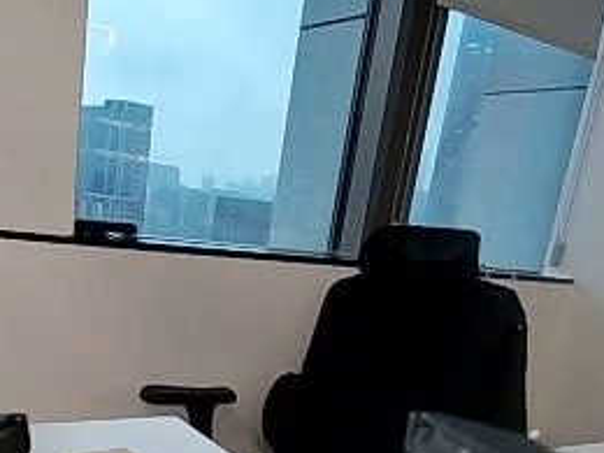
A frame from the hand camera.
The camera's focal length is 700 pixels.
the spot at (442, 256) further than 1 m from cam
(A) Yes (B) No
A

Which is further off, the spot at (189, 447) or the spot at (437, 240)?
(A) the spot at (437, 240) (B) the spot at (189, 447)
A

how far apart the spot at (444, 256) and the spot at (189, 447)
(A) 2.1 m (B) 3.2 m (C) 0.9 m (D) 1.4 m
C

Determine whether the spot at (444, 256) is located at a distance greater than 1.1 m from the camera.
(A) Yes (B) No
A

